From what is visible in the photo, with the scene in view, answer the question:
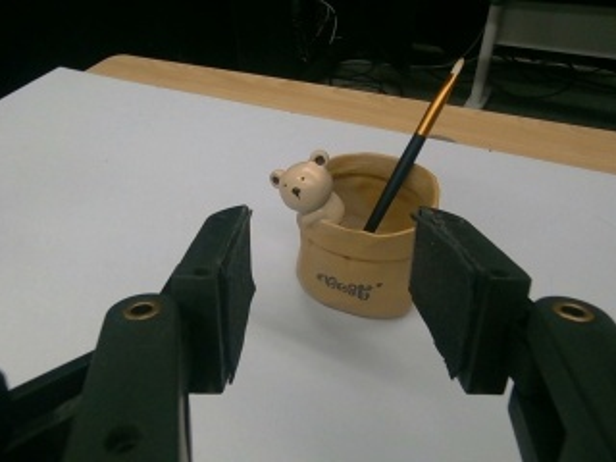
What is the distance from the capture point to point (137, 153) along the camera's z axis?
0.427 meters

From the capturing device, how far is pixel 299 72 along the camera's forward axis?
1792 millimetres

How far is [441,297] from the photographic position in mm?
88

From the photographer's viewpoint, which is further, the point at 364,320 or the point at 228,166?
the point at 228,166

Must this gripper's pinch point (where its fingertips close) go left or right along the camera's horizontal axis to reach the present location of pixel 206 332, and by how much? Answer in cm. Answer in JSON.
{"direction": "left", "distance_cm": 2.5}

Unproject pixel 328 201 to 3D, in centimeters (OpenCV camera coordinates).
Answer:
(1.0, -1.5, 21.6)

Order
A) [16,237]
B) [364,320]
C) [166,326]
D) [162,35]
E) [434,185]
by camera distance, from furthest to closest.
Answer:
[162,35] > [16,237] > [364,320] > [434,185] > [166,326]

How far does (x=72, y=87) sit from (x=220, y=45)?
1048mm

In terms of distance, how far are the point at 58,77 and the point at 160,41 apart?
0.824m

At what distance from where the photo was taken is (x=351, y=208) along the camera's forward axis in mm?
280

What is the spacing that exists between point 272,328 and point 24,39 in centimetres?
100.3

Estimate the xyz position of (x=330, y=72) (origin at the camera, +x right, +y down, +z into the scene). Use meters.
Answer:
(0.102, -0.740, 1.949)

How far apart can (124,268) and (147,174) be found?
11.8cm

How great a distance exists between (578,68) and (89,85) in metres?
2.034

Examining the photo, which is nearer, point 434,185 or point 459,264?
point 459,264

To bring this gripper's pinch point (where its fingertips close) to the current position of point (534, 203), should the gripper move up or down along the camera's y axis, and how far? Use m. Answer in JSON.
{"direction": "up", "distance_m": 0.028}

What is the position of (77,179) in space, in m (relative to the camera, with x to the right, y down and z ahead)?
(-0.225, -0.050, 0.404)

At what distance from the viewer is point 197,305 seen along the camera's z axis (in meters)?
0.075

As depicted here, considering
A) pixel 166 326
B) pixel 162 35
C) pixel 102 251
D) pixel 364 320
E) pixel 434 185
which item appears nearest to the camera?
pixel 166 326

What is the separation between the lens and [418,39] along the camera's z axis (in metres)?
1.923

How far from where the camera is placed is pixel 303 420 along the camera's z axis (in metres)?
0.225

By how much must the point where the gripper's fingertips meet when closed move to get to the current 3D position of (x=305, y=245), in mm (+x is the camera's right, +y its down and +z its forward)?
(-8, 2, 129)

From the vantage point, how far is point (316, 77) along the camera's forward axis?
185.6cm

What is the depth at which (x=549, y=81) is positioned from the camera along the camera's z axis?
181.5 cm

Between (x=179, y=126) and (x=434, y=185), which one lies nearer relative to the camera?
(x=434, y=185)

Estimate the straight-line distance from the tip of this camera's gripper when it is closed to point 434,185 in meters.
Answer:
0.135

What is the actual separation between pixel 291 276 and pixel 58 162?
11.81 inches
